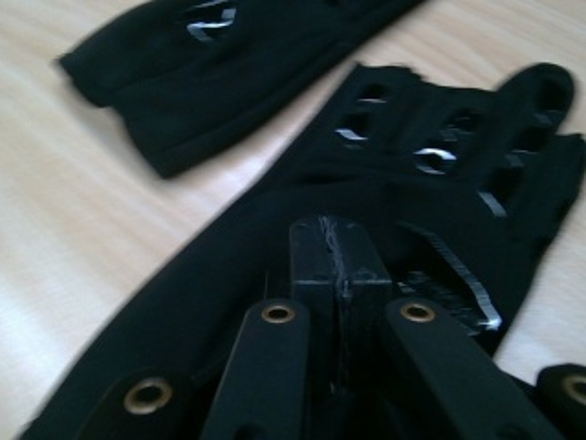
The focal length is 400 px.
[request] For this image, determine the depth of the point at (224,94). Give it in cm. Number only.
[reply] 16.1
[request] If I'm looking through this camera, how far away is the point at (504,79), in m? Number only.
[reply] 0.180
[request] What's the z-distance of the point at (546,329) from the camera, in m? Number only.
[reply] 0.131
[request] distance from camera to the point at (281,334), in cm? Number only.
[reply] 6.3
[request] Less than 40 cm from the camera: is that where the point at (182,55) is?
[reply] yes
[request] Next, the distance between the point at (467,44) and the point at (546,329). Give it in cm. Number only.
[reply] 13.3
